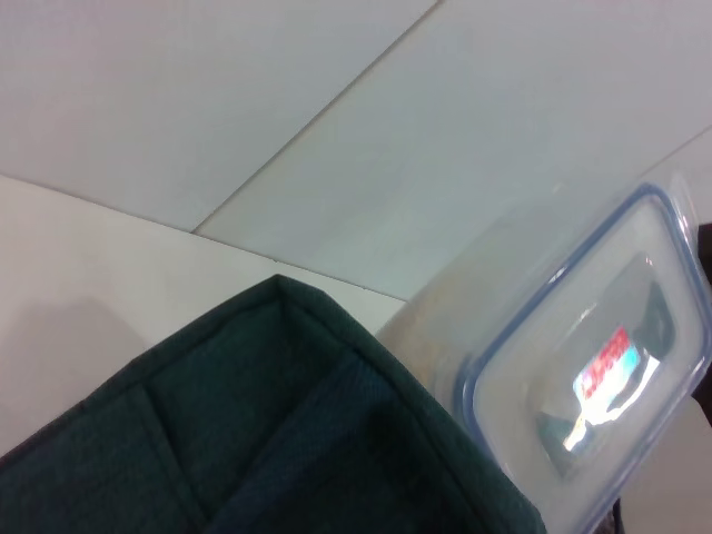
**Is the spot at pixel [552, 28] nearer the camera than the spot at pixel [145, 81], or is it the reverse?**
The spot at pixel [145, 81]

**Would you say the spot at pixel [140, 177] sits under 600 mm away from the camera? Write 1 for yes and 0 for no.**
1

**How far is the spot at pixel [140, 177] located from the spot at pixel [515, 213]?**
Around 351 mm

